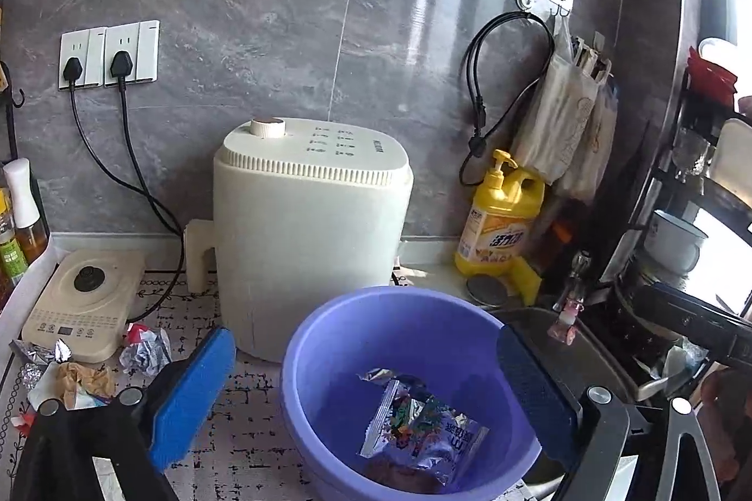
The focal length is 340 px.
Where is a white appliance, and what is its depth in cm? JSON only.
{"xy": [310, 234], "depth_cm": 29.1}
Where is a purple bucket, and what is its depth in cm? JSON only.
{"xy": [310, 348], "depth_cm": 23.4}
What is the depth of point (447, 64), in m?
0.469
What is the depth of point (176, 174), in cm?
44.4
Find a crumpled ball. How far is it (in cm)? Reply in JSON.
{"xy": [144, 354], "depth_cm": 29.4}
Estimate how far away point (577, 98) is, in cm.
46.1
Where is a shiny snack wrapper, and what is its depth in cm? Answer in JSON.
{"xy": [419, 430], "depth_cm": 23.2}
